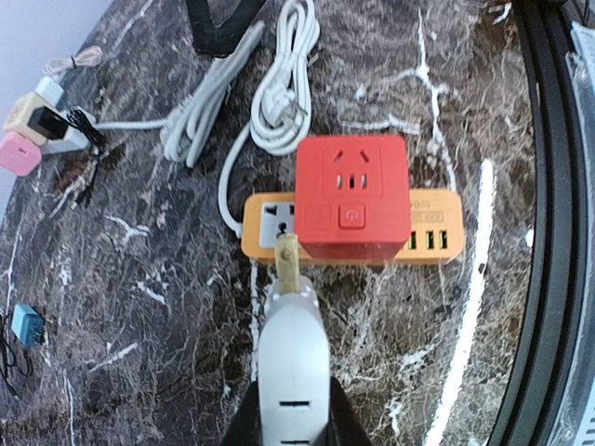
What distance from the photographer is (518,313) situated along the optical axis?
195 millimetres

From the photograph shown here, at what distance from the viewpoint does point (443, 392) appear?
0.197 m

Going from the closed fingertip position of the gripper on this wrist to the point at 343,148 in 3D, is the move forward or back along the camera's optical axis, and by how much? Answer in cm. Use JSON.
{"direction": "forward", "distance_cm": 7.3}

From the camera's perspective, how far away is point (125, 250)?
29.8 cm

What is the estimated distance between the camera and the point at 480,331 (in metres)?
0.201

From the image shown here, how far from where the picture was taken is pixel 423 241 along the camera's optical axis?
20.0 cm

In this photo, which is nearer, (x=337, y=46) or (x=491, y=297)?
(x=491, y=297)

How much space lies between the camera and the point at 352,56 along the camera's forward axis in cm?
28.8

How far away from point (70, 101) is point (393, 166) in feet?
1.660

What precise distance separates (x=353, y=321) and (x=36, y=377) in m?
0.409

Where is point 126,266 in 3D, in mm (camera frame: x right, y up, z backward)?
(-164, -42, -293)

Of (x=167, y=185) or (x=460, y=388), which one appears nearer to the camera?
(x=460, y=388)

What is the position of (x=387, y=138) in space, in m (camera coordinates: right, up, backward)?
(0.052, 0.045, -0.161)

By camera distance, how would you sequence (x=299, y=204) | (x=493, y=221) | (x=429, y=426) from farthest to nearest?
(x=493, y=221) > (x=429, y=426) > (x=299, y=204)

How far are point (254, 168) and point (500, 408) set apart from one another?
29.1cm

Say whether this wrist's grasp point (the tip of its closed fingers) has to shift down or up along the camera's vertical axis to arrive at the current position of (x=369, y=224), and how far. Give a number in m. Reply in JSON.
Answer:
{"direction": "up", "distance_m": 0.054}

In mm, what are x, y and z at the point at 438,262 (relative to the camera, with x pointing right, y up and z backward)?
(107, -27, -212)

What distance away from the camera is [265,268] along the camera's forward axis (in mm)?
256

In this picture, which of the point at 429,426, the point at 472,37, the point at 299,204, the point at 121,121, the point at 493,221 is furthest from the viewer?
the point at 121,121

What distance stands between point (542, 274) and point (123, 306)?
0.380 meters

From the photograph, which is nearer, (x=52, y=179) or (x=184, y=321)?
(x=184, y=321)

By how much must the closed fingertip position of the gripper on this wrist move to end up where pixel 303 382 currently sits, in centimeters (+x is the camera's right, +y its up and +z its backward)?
(0.1, 1.8, 2.6)

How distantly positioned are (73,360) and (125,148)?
0.255 m

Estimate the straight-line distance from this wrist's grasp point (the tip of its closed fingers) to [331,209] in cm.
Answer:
9.3

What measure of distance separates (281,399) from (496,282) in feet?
0.698

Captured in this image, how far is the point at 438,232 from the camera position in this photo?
0.199 m

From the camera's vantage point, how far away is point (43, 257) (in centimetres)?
33.4
